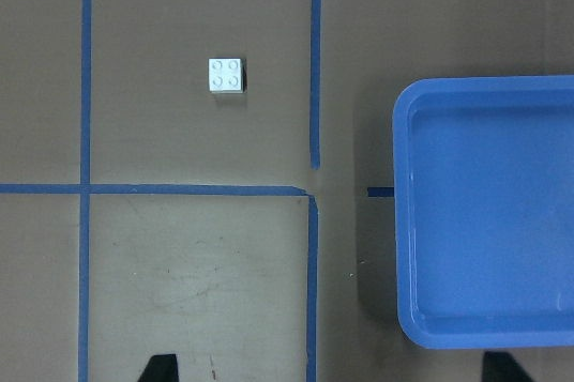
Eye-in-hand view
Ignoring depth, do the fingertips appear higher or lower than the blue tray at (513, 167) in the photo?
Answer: lower
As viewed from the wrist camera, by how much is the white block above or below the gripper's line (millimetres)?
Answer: up: 131 millimetres
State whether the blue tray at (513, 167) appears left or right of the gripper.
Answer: right
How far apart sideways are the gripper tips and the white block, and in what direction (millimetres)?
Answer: left: 83 millimetres
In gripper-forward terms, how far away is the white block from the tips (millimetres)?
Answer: 362 millimetres
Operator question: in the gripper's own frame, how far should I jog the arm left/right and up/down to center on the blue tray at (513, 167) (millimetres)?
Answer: right: 213 millimetres and up: 34 millimetres
